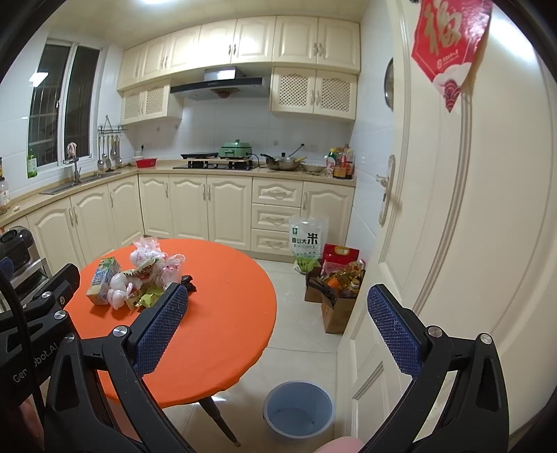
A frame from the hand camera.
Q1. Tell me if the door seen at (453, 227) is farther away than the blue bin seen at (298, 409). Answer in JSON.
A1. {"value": false}

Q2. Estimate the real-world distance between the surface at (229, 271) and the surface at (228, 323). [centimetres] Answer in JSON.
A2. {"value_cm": 19.4}

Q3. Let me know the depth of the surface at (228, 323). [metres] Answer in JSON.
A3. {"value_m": 0.397}

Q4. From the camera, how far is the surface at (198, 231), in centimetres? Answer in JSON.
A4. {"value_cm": 206.4}

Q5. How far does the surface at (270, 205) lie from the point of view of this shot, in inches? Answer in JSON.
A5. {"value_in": 72.7}

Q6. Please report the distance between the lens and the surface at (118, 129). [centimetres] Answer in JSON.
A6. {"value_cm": 205.5}

